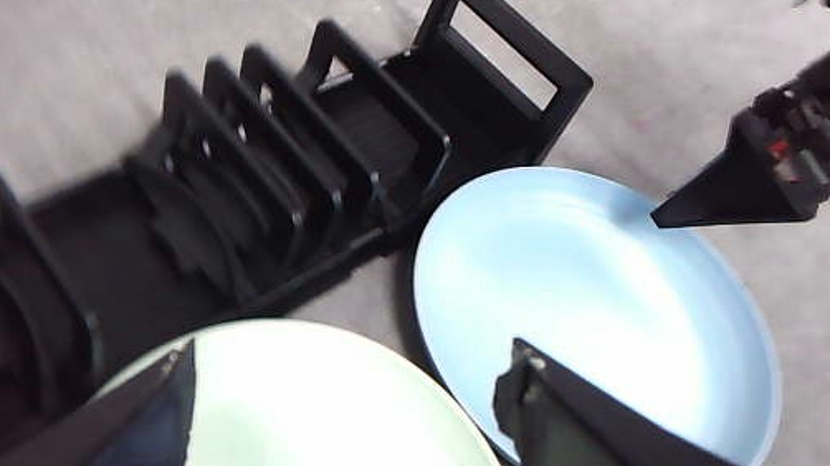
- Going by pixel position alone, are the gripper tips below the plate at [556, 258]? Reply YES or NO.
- YES.
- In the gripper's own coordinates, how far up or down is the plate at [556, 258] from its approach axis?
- Down: 0.109 m.
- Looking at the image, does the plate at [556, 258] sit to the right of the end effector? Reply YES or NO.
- YES
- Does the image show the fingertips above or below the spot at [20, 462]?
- Above.
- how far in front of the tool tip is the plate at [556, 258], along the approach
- Roughly 0.293 m.
